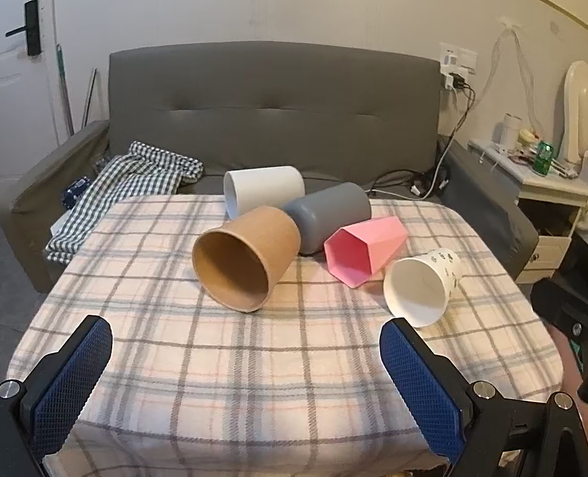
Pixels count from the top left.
sensor-to-surface at (302, 369) distance: 27.1 cm
greater camera distance (the surface at (327, 82), the surface at (280, 431)): the surface at (327, 82)
d(the surface at (491, 360), the surface at (302, 369)): 19.7 cm
